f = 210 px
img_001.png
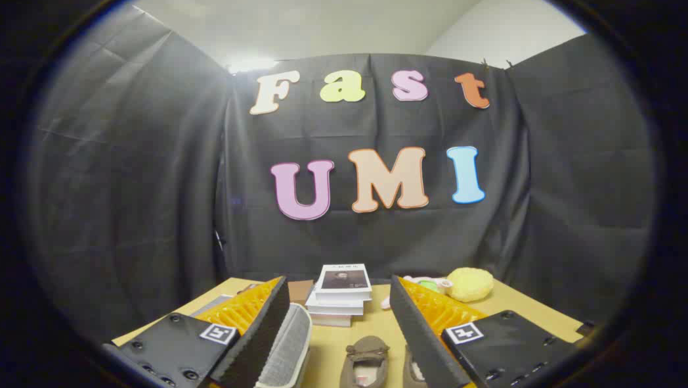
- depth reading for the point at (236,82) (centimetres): 109
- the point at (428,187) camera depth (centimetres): 96
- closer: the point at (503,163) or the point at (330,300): point at (330,300)
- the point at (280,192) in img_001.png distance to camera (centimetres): 103
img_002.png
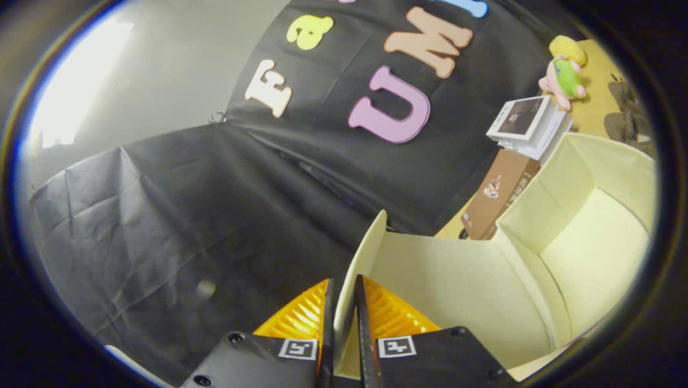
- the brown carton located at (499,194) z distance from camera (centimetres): 46
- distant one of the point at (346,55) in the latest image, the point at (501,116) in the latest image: point at (346,55) in the latest image
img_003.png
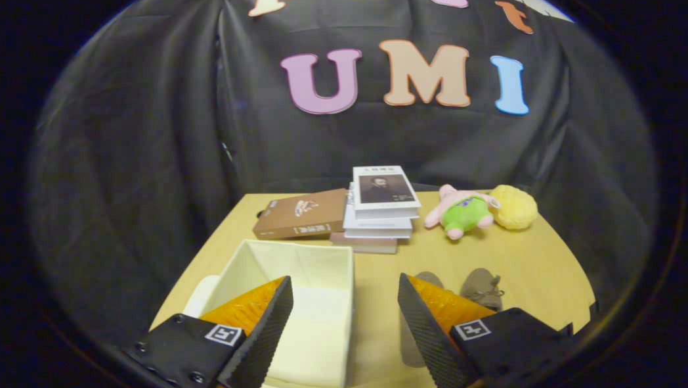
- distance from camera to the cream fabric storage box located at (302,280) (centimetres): 40
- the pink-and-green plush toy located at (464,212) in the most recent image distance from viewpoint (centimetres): 51
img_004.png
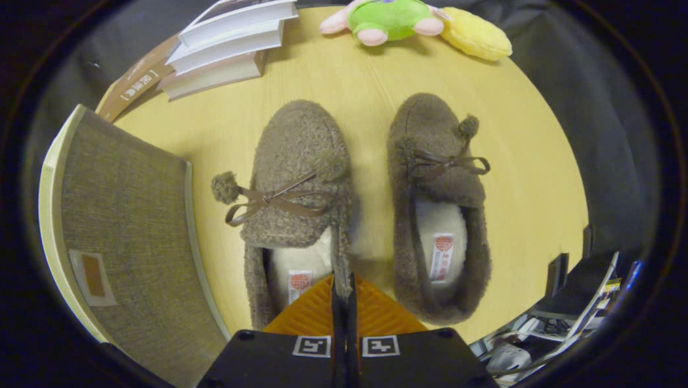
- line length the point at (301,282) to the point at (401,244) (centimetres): 8
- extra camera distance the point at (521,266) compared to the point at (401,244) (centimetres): 6
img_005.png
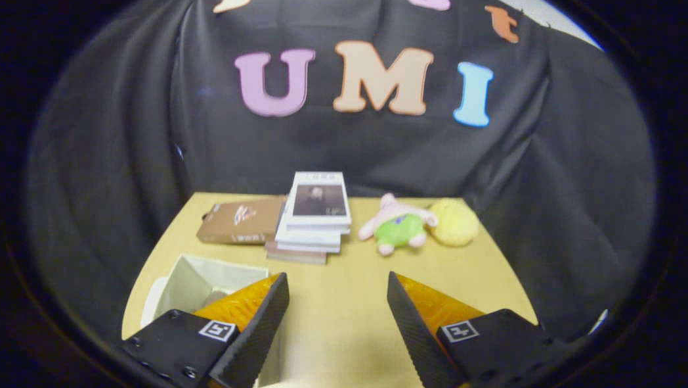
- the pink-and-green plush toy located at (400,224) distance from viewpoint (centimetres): 56
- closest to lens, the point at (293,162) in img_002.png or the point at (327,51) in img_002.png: point at (327,51) in img_002.png
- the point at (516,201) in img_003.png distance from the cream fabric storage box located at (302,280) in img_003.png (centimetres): 65
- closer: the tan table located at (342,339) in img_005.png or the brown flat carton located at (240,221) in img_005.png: tan table
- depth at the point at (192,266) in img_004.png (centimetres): 17
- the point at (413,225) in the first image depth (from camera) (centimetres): 96
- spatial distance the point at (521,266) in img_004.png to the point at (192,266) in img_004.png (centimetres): 41
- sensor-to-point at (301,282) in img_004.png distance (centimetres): 13
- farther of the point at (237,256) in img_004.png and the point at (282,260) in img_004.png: point at (237,256) in img_004.png
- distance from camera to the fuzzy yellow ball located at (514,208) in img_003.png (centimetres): 50
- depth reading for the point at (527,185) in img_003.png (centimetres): 78
